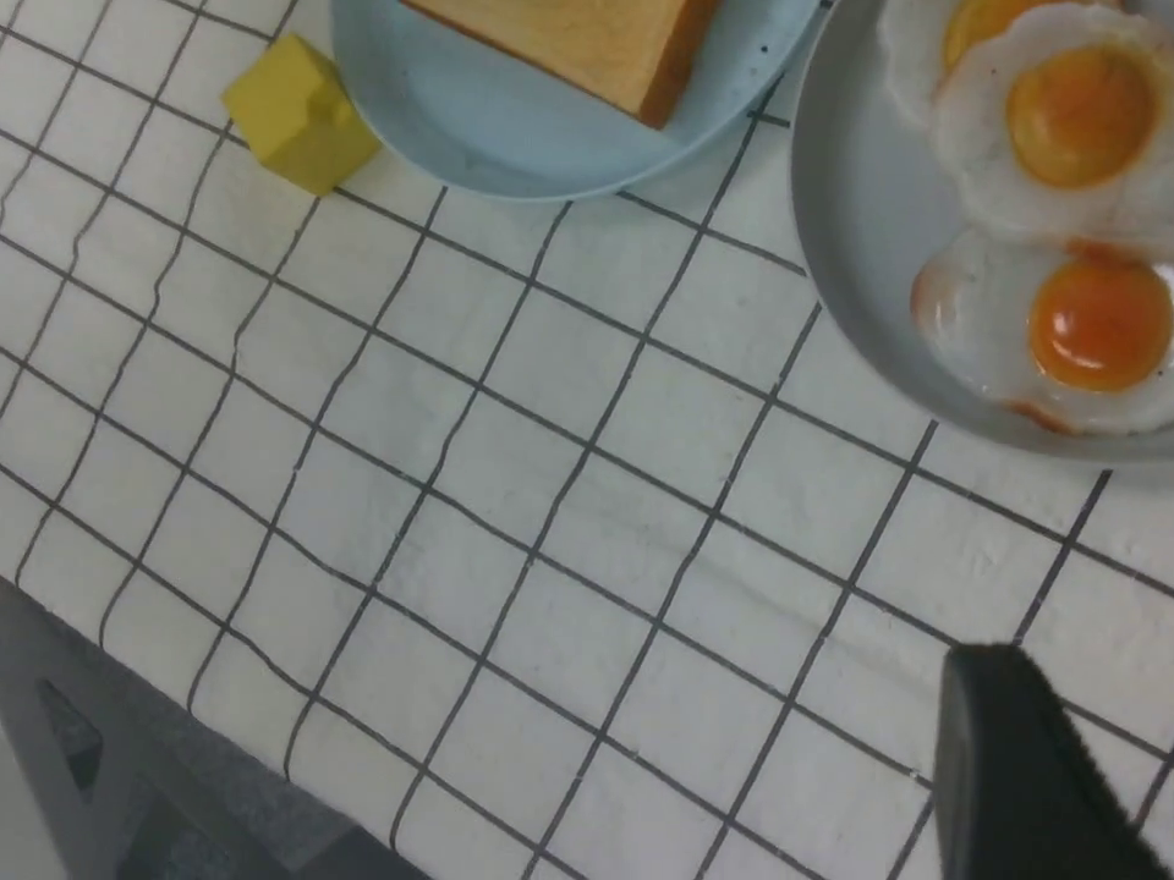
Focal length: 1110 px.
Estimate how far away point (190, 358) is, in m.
0.420
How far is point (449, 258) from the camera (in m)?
0.387
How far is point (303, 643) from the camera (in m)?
0.385
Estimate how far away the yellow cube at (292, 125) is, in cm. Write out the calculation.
Actual span ≈ 3.8 cm
Endpoints: (254, 157), (340, 86)
Span in the image = √((340 - 254)² + (157 - 86)²) = 112 px
Distance from the camera = focal length · actual span / span in the image = 1110 · 3.8 / 112 = 37.7 cm
